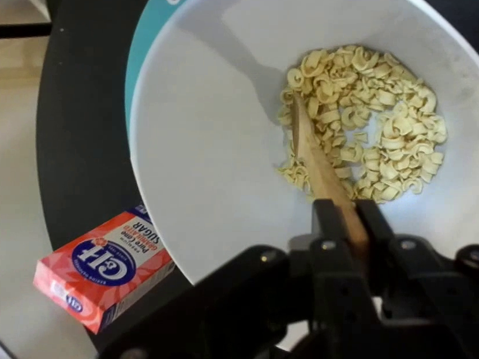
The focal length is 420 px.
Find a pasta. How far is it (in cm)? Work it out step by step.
Location: (357, 87)
Opposite edges: (306, 54), (429, 183)
Size in pixels = √((429 - 306)² + (183 - 54)²) = 178 px
Physical size ≈ 16.4 cm
Depth = focal length · physical size / size in pixels = 420 · 16.4 / 178 = 38.7 cm
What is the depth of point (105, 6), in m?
0.498
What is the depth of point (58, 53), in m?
0.556
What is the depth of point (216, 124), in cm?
40.0
